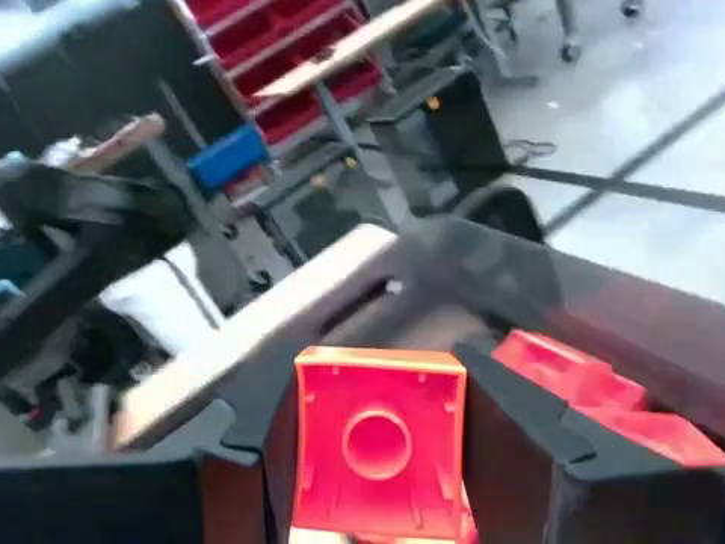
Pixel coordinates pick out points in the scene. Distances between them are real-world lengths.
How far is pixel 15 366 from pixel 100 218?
0.399ft

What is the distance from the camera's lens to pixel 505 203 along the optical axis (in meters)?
0.359

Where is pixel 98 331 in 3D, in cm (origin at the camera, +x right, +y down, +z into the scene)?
(-123.1, 27.8, 219.6)

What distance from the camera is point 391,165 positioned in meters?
2.358

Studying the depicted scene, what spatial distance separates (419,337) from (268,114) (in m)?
3.501

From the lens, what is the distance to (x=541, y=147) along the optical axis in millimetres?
2385

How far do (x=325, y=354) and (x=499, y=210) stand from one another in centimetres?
29.1

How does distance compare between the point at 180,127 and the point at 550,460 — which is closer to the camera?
the point at 550,460

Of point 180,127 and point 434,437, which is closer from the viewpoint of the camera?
point 434,437

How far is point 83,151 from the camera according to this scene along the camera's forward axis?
6.621 ft

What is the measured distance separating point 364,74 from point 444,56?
579 mm

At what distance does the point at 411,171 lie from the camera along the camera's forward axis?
2257 mm

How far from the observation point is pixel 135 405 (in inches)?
17.01

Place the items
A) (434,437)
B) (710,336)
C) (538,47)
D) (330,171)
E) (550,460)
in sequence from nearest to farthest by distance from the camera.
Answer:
(550,460), (434,437), (710,336), (330,171), (538,47)

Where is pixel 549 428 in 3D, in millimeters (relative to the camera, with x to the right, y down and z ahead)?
(25, 21, 67)

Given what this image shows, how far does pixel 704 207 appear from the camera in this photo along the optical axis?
1.566 m

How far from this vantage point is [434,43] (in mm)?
3494
